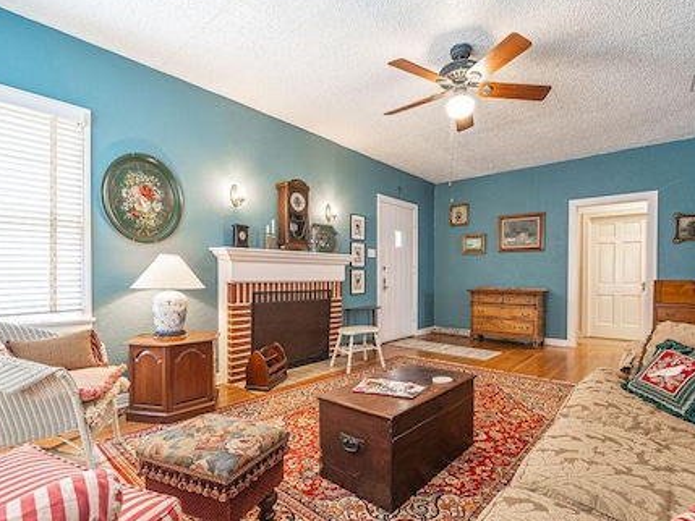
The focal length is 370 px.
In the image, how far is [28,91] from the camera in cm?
265

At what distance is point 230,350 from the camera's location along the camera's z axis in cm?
347

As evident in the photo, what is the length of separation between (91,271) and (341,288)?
2.57 metres

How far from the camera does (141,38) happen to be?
279 centimetres

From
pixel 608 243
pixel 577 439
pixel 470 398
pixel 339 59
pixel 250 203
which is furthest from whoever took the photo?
pixel 608 243

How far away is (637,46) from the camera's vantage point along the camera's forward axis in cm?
255

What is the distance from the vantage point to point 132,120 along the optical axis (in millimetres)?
3088

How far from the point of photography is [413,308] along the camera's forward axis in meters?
6.04

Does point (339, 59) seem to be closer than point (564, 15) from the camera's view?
No

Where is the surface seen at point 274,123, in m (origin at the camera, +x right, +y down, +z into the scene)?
(-0.73, -1.43, 4.06)

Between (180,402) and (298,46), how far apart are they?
2.66 metres

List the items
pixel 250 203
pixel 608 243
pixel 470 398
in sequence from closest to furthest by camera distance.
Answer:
pixel 470 398 < pixel 250 203 < pixel 608 243

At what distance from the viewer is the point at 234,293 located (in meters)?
3.51

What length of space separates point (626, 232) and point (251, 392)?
236 inches

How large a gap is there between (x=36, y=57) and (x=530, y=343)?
587 cm

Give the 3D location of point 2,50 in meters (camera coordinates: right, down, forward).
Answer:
(-2.14, -1.31, 2.56)

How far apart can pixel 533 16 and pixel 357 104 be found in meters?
1.70

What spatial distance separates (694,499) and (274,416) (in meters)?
2.27

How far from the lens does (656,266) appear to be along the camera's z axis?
14.6 ft

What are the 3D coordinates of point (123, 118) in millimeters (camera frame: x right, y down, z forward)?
(-1692, -1079, 3049)

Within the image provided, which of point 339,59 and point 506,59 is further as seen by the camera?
point 339,59

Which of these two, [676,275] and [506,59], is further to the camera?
[676,275]

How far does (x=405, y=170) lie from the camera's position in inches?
230
